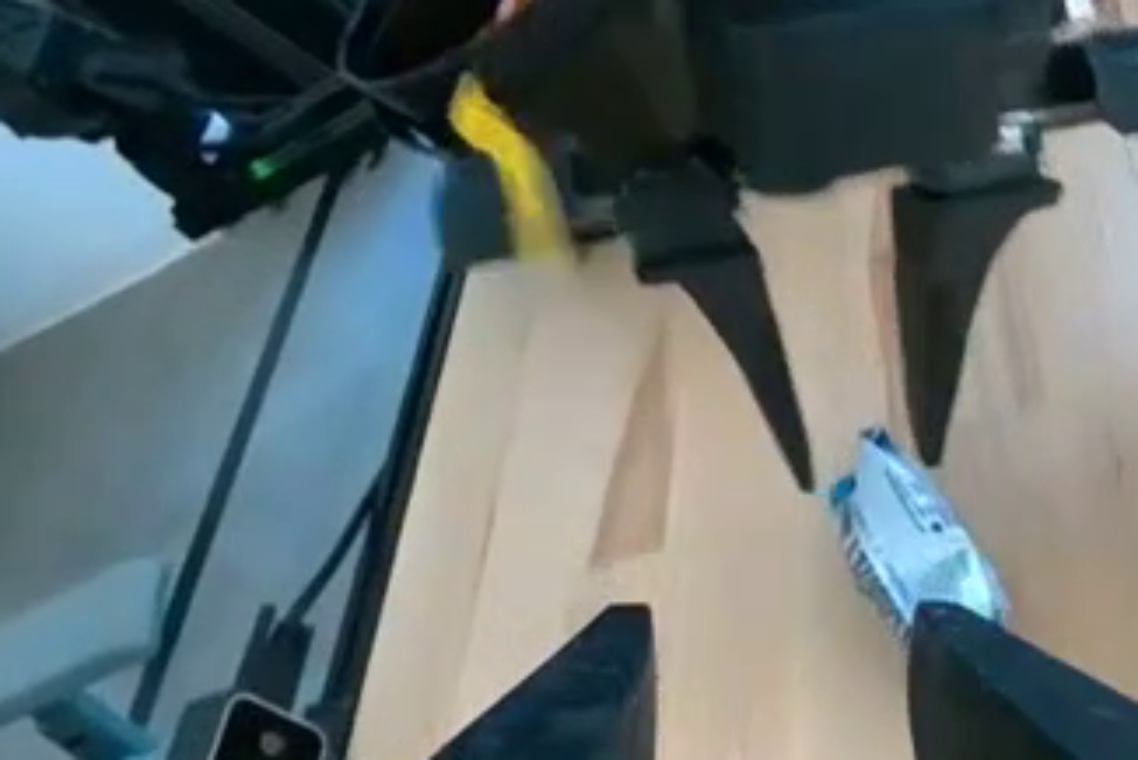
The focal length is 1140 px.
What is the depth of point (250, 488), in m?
2.271
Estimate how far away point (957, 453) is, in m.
0.350
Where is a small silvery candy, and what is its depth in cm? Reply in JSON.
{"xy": [905, 541], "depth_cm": 32.0}
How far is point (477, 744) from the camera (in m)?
0.075
